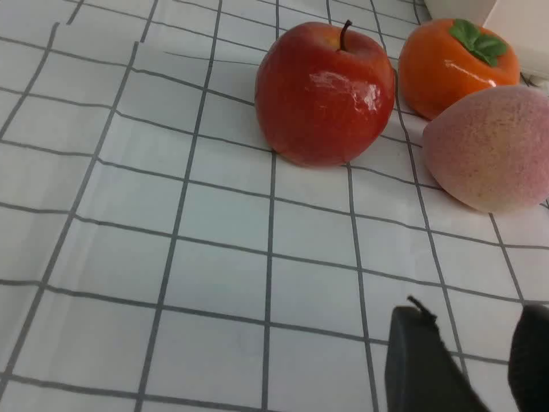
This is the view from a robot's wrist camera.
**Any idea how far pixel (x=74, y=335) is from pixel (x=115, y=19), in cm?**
Approx. 24.7 cm

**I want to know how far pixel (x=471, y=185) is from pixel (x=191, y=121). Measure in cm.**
Approx. 16.6 cm

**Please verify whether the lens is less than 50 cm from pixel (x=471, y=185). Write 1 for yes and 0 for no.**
1

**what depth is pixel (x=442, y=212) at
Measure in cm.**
Approx. 31.3 cm

